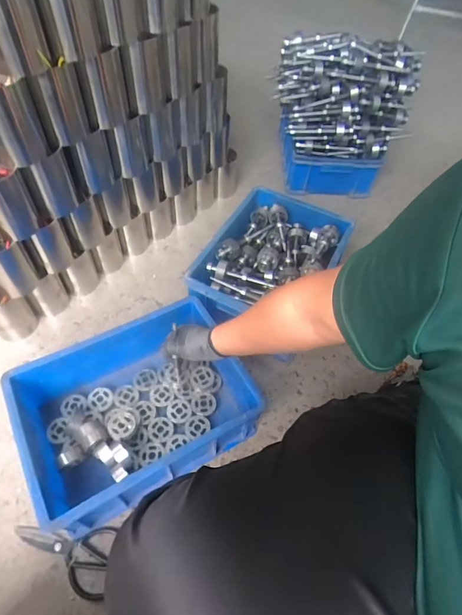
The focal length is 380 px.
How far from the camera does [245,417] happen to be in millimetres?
690

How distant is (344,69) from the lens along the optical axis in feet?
3.378

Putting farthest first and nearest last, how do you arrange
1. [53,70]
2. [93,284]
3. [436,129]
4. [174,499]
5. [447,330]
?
1. [436,129]
2. [93,284]
3. [53,70]
4. [174,499]
5. [447,330]

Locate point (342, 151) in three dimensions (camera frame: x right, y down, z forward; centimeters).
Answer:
(33.0, -46.1, 113.2)

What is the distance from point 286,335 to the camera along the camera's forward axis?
514 mm

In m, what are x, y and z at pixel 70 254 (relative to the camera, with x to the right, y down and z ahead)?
(-0.369, -0.123, 0.893)

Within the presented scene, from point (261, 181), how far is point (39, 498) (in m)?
1.089

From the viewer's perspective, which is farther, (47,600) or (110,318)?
(110,318)

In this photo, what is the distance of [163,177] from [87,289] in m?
0.349

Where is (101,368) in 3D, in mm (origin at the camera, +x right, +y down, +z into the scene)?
(-281, 131, 838)

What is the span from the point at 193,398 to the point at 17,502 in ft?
1.222

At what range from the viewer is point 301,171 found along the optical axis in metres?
1.197

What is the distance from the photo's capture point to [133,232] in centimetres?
104.3

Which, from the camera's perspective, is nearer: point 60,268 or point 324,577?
point 324,577

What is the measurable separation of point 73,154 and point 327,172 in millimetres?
752

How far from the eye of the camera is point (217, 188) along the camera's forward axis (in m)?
1.192

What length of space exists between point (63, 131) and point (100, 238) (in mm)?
282

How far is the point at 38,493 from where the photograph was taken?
1.992ft

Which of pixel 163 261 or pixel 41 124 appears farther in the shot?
pixel 163 261

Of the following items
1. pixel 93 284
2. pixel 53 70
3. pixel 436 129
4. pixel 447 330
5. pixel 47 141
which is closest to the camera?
pixel 447 330

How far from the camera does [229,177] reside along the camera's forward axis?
1.198m

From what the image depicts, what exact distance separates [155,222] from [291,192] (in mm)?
468

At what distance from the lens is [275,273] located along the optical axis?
951 millimetres
